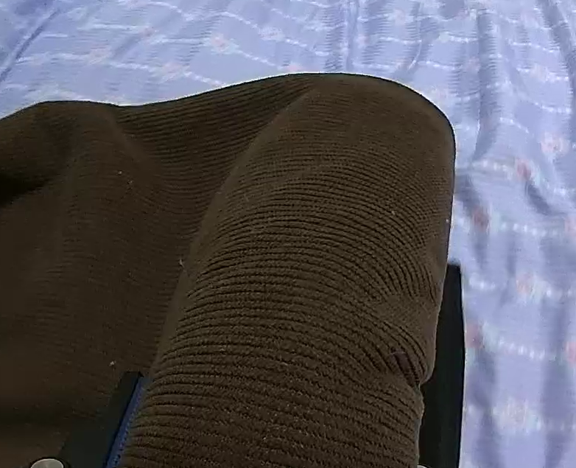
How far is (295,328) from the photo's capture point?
0.220 feet

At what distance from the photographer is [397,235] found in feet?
0.276

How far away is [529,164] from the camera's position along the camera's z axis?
37.6 centimetres

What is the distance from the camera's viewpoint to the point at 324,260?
76 millimetres

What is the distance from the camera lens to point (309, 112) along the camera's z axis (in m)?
0.112

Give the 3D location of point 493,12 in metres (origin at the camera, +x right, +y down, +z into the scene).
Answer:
(0.275, -0.290, 0.503)

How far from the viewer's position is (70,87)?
0.428 metres

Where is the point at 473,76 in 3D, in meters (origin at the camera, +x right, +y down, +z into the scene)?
(0.204, -0.172, 0.445)

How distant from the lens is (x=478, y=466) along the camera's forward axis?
0.275m

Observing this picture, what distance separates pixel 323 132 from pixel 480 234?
0.992 ft

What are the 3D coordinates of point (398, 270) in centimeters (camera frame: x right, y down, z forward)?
(2.0, 0.6, 8.0)

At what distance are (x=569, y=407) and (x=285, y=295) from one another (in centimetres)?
31.7

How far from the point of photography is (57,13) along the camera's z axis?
0.563 metres

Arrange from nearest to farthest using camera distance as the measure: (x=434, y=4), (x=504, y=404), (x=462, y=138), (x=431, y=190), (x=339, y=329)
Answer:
1. (x=339, y=329)
2. (x=431, y=190)
3. (x=504, y=404)
4. (x=462, y=138)
5. (x=434, y=4)

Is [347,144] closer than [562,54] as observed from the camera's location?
Yes

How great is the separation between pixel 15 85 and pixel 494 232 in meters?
0.555

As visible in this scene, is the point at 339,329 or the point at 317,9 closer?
the point at 339,329

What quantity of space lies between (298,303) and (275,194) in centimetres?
2.6

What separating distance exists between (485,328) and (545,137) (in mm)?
203

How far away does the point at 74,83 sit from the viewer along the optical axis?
43.1 cm

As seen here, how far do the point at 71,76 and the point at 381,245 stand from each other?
47.0cm

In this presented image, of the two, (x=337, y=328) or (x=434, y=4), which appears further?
(x=434, y=4)

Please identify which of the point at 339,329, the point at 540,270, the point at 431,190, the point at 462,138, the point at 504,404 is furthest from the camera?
the point at 462,138
